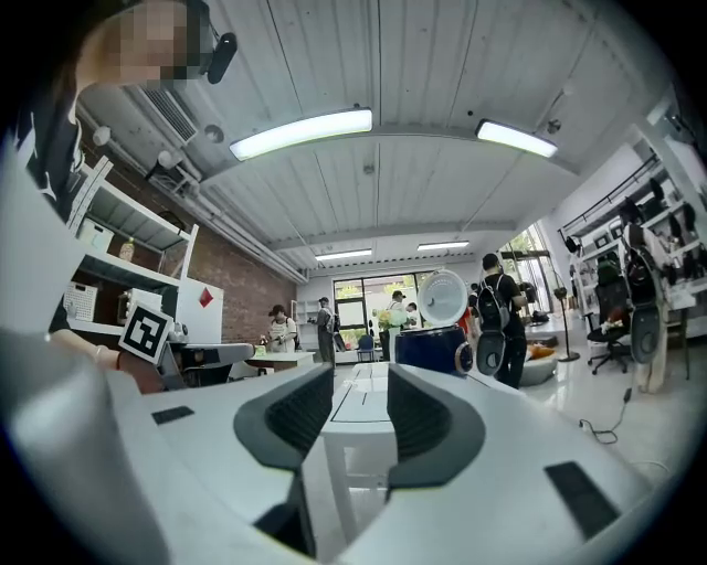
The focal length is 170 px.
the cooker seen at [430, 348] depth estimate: 0.50 m
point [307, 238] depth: 3.21 m
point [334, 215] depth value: 2.70 m
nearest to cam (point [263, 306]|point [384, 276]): point [263, 306]
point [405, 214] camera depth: 2.79 m
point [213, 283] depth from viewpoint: 1.98 m
